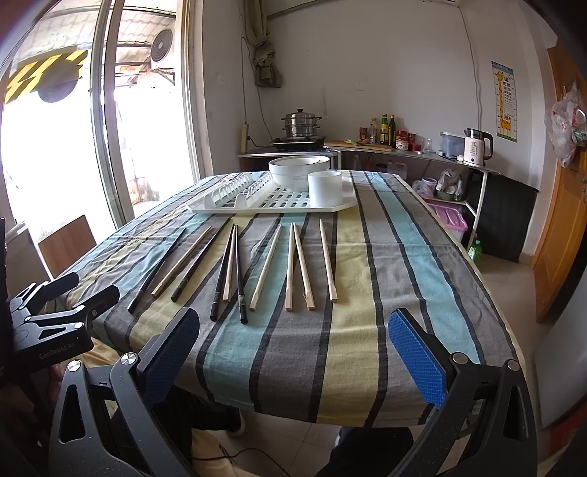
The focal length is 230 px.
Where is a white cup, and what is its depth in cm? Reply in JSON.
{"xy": [325, 184], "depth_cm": 40.9}
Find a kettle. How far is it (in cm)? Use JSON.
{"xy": [471, 144], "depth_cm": 93.5}
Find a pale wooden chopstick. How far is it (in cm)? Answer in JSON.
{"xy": [325, 247], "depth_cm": 31.8}
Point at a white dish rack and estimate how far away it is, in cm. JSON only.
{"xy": [241, 194], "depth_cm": 45.0}
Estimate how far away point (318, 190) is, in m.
0.42
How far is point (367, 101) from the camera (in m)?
1.43
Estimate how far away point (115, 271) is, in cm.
29.3
